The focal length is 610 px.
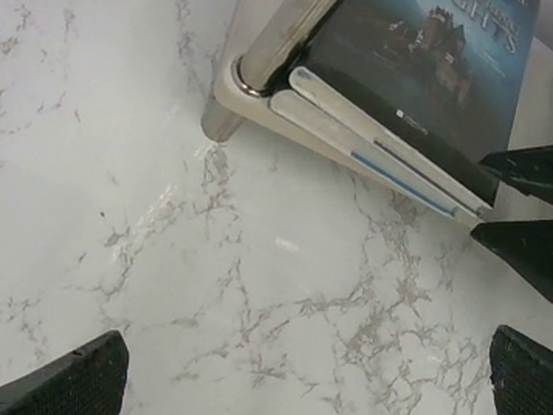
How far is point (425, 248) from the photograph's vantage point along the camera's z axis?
1.597ft

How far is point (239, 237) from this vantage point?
1.355 feet

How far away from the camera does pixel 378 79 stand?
366 mm

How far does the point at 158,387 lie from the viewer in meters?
0.35

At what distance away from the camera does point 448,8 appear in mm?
421

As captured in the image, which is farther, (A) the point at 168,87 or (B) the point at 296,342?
(A) the point at 168,87

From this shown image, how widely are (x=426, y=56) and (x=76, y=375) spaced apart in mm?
332

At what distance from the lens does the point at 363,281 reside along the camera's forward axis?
447 millimetres

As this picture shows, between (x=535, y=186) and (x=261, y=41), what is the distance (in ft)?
0.56

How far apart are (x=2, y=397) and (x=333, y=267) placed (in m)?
0.35

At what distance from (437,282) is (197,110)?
0.23 m

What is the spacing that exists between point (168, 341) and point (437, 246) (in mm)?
241

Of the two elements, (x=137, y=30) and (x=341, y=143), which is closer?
(x=341, y=143)

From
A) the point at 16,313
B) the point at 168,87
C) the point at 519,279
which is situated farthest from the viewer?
the point at 519,279

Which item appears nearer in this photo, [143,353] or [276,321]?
[143,353]

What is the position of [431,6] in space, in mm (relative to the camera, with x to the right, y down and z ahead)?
(104, -133, 413)

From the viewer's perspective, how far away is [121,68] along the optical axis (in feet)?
1.38

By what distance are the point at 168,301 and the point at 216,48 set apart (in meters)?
0.20

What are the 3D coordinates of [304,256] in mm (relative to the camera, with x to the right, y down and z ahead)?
(20, 35, 430)

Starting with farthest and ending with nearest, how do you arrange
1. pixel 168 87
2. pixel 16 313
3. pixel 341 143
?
pixel 168 87 → pixel 341 143 → pixel 16 313

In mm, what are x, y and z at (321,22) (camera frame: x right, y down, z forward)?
(24, -97, 330)

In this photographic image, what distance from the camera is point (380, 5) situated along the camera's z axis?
0.39m

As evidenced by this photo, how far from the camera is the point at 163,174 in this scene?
40.5 cm
